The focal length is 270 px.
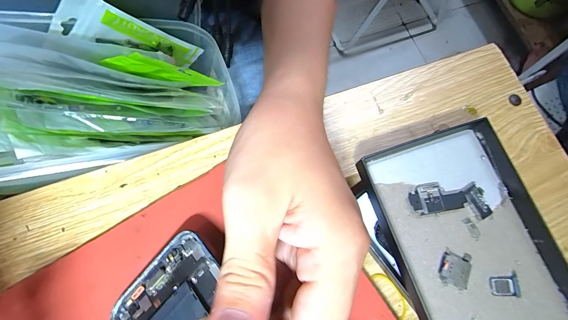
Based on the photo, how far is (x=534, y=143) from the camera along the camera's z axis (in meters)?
0.219

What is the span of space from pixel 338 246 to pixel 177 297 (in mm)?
100

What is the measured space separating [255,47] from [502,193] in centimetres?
26.2

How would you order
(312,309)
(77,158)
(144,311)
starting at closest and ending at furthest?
(312,309) → (144,311) → (77,158)

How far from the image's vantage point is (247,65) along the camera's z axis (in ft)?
0.997

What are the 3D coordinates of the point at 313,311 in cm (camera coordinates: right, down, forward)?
(1.1, 5.7, 10.2)

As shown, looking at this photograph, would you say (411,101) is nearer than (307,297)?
No

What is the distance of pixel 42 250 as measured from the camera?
0.174 meters

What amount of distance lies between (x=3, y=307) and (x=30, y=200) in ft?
0.208

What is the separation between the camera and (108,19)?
0.756ft

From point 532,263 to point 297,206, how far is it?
172mm

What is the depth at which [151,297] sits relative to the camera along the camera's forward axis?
158 mm

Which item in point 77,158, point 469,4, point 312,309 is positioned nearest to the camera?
point 312,309

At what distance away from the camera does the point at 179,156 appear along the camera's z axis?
0.636 ft

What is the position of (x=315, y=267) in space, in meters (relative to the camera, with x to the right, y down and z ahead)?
(0.012, 0.041, 0.104)

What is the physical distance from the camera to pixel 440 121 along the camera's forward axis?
21.8 cm

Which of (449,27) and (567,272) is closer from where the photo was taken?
(567,272)

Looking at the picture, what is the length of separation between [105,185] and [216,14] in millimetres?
190

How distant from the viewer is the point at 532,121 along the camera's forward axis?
224mm

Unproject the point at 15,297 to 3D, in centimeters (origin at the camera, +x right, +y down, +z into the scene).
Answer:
(-15.7, 8.1, 16.0)

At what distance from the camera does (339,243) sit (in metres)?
0.104

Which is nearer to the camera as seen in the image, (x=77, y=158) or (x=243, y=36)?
(x=77, y=158)

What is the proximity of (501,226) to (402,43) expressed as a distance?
1.163 meters
